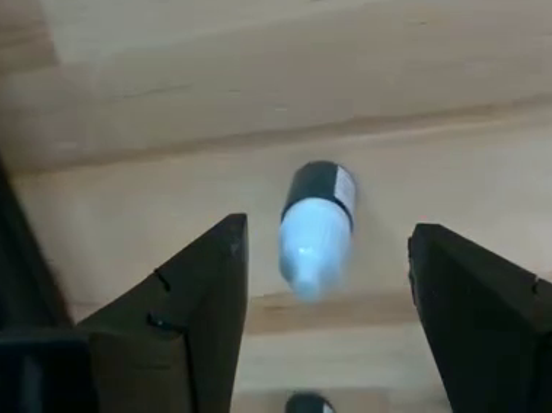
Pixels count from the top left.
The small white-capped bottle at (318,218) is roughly 1.8 centimetres across.
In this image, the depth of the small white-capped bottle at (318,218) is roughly 11.3 centimetres.
